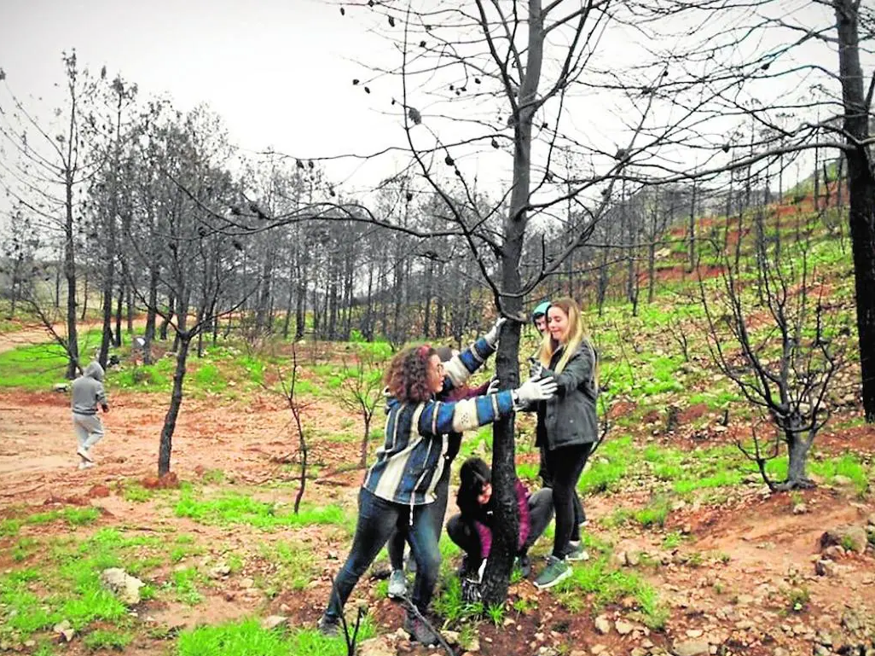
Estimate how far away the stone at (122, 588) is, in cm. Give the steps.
Opposite edges: (101, 573), (141, 599)
Physical size ≈ 34.7 cm
Apparent size = √((141 − 101)² + (599 − 573)²) = 48 px
Focal length ≈ 630 px
Depth = focal length × physical size / apparent size = 630 × 34.7 / 48 = 455.4 cm
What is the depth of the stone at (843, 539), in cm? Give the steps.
Opposite edges: (820, 536), (868, 542)
Physical size ≈ 30.3 cm
Apparent size = √((868 − 820)² + (542 − 536)²) = 48 px
Depth = focal length × physical size / apparent size = 630 × 30.3 / 48 = 397.7 cm
